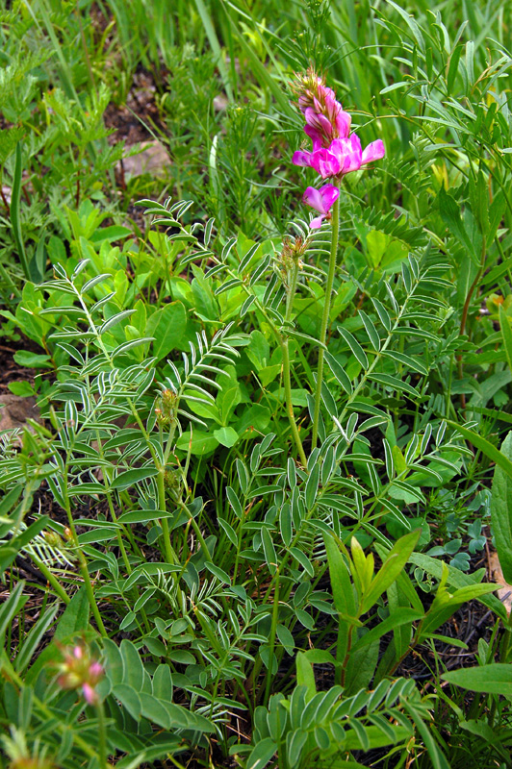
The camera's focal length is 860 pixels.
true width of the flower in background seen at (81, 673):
1.6 cm
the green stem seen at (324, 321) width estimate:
0.3 cm
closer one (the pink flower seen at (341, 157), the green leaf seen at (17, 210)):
the pink flower
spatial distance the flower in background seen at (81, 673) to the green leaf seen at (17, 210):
40.4 cm
